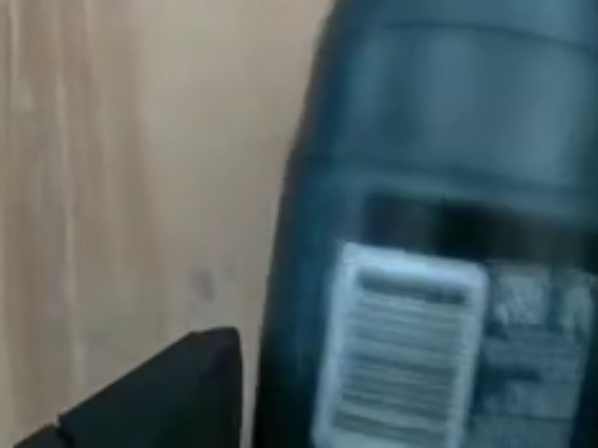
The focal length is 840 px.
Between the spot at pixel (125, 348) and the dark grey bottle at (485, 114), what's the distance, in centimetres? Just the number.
6.4
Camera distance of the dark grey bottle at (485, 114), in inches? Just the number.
3.6
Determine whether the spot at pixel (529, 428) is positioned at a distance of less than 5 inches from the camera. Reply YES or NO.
YES
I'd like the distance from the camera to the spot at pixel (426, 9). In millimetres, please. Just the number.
96
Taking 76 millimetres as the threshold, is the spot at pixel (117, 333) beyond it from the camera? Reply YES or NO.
YES
